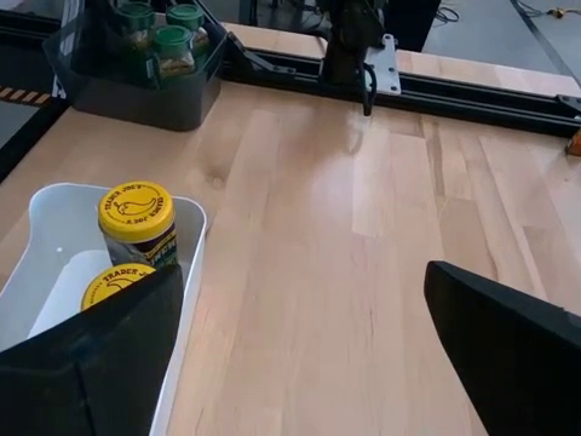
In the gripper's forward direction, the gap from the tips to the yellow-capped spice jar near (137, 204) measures one hundred fifty-one millimetres.
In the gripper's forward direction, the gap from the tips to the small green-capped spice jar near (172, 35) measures three hundred seventy-four millimetres.
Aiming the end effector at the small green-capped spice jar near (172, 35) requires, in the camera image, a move up.
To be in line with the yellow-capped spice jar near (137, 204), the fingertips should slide ninety-two millimetres left.
